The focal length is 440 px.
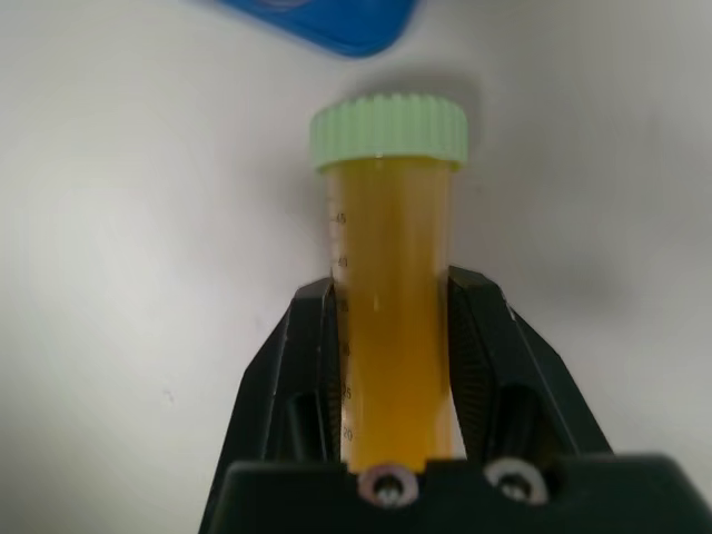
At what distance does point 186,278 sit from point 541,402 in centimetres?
9.3

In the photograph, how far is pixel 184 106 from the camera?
0.116 metres

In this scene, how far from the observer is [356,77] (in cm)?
11.1

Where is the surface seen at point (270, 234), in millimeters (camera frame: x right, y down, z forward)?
(-21, -9, 117)

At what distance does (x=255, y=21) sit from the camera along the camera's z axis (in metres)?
0.112

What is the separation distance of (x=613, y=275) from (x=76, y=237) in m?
0.144

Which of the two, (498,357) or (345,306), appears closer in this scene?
(498,357)

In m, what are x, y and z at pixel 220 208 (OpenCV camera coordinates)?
(-0.034, -0.015, 0.117)

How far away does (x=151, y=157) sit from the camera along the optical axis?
0.385ft

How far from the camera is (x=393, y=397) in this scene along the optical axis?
87 mm

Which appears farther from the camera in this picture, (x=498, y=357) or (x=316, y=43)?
(x=316, y=43)

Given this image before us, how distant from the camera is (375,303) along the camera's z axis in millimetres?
84

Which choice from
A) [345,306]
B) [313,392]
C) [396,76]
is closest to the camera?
[313,392]

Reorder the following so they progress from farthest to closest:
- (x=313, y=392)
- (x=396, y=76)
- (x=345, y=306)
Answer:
(x=396, y=76)
(x=345, y=306)
(x=313, y=392)

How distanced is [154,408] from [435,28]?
127 millimetres

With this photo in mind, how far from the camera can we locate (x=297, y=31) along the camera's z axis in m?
0.109

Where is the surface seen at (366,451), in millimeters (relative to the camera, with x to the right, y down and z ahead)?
(3, 38, 91)

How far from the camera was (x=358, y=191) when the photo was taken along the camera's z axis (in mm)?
84

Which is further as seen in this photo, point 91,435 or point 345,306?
point 91,435

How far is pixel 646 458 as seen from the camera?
0.051 meters

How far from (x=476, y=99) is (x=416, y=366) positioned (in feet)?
0.219
